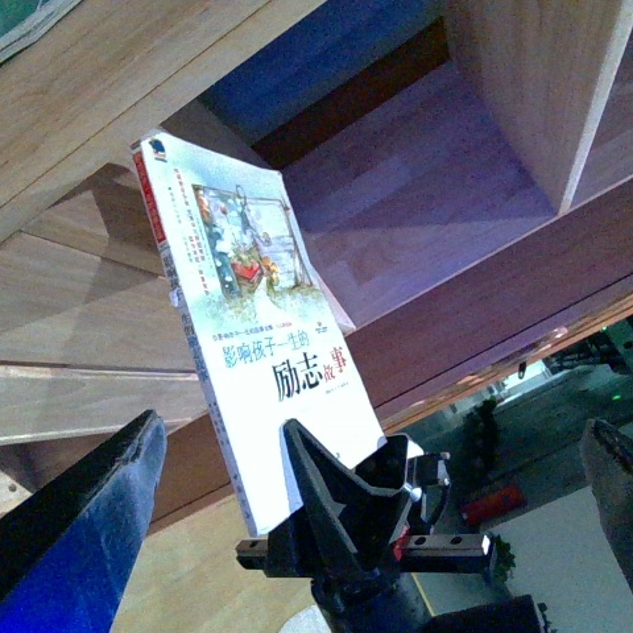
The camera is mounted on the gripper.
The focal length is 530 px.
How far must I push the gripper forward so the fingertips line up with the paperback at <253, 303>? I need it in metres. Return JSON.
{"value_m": 0.183}

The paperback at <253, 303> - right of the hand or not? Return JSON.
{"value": false}

